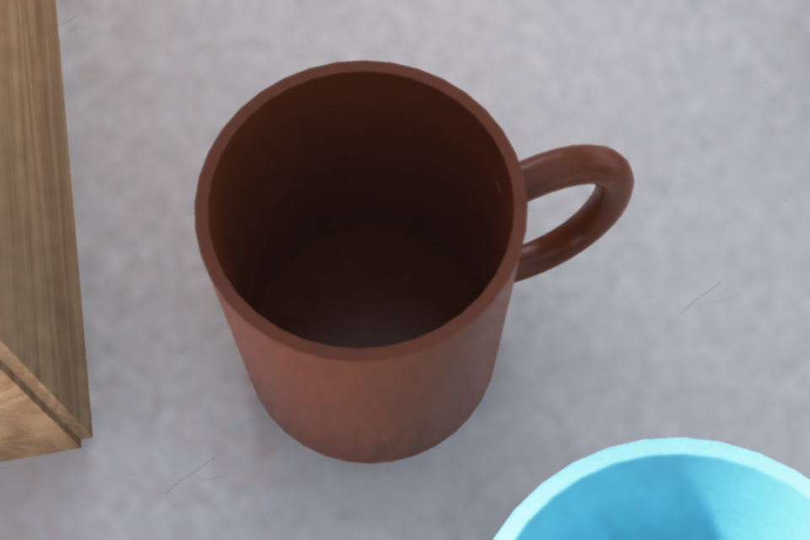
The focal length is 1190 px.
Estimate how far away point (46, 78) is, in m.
0.362
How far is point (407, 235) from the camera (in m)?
0.362
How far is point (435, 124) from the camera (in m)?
0.293
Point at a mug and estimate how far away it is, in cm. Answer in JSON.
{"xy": [380, 249], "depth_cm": 36.0}
